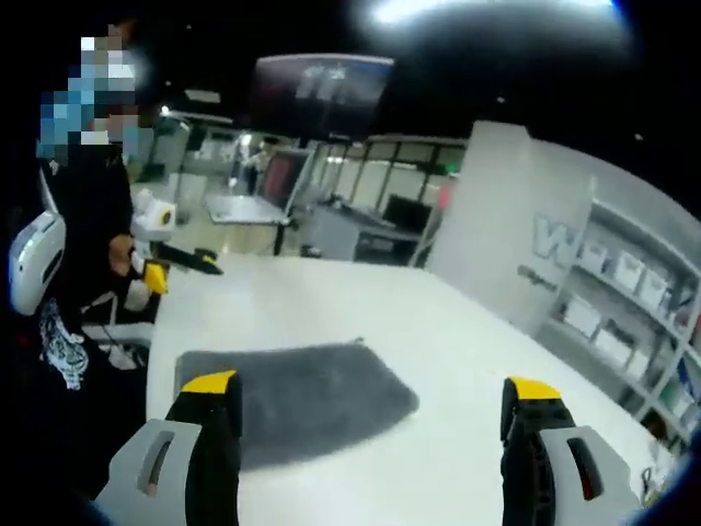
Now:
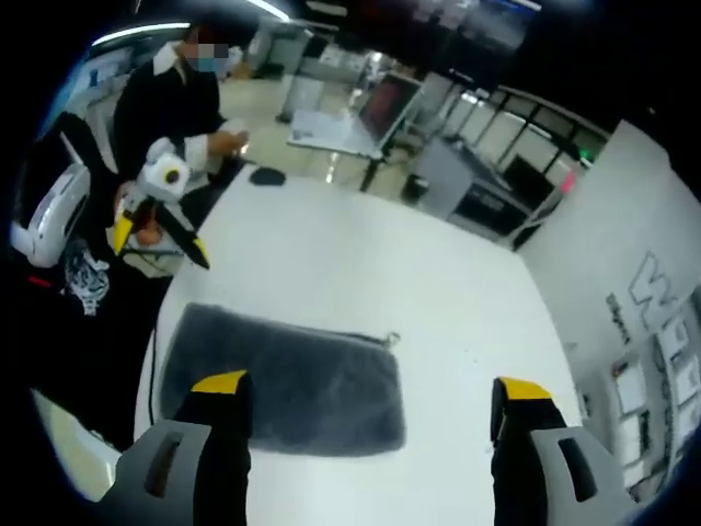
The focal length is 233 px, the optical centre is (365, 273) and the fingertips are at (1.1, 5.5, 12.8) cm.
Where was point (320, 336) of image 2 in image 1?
[306, 348]
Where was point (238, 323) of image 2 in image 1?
[230, 357]
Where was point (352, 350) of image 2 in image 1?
[335, 350]
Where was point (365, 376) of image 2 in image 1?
[355, 364]
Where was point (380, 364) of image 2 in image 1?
[363, 354]
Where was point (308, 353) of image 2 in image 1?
[301, 364]
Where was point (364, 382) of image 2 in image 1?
[357, 369]
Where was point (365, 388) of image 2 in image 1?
[362, 371]
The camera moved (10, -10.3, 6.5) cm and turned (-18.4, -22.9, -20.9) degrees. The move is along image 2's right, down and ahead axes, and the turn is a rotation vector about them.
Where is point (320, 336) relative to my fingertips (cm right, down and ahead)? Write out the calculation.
In image 1: (306, 348)
Lens distortion: small
Without the rotation = (306, 348) rotated by (18.4, 22.9, 20.9) degrees = (392, 263)
Parallax in y = 263 − 336 = -73 px
Pixels from centre = 263 − 273 = -10 px
Depth = (focal length × move down − pixels from centre × move ahead) / parallax = (233 × (-10.3) − (-10) × 6.5) / (-73) = (-2399.9 − (-65)) / (-73) = -2334.9 / (-73) = 32.0 cm
Right of the camera ≈ -6.5 cm
Down from the camera ≈ 9.1 cm
From the fingertips = (right, down, depth) − fingertips = (-6.5, 9.1, 32.0) − (1.1, 5.5, 12.8) = (-7.6, 3.6, 19.2) cm
Between the fingers? no
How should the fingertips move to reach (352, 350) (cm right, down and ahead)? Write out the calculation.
In image 1: (335, 350)
Lens distortion: small
Without the rotation = (335, 350) rotated by (18.4, 22.9, 20.9) degrees = (416, 275)
Parallax in y = 275 − 350 = -75 px
Pixels from centre = 275 − 273 = 2 px
Depth = (focal length × move down − pixels from centre × move ahead) / parallax = (233 × (-10.3) − 2 × 6.5) / (-75) = (-2399.9 − 13) / (-75) = -2412.9 / (-75) = 32.2 cm
Right of the camera ≈ -2.0 cm
Down from the camera ≈ 11.0 cm
From the fingertips = (right, down, depth) − fingertips = (-2.0, 11.0, 32.2) − (1.1, 5.5, 12.8) = (-3.1, 5.5, 19.4) cm
Between the fingers? no
